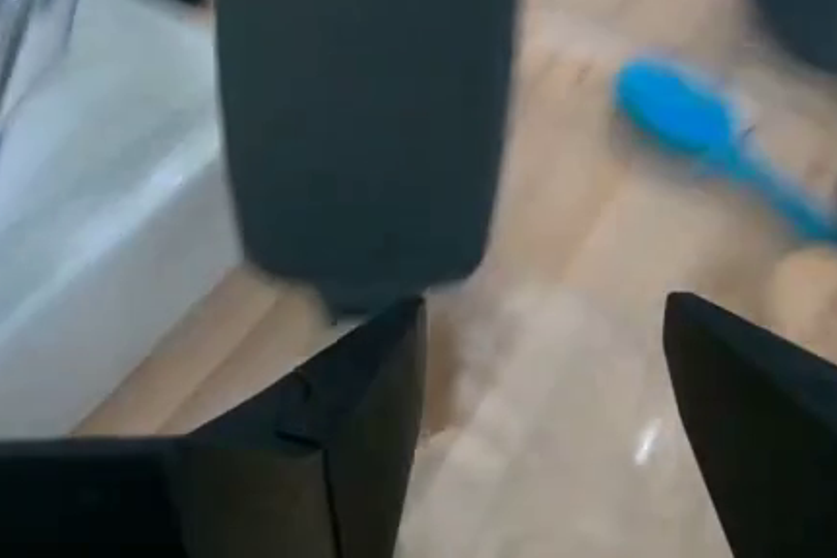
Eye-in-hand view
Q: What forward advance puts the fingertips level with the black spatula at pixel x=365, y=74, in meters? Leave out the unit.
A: 0.060
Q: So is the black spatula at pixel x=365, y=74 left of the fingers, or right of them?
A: left
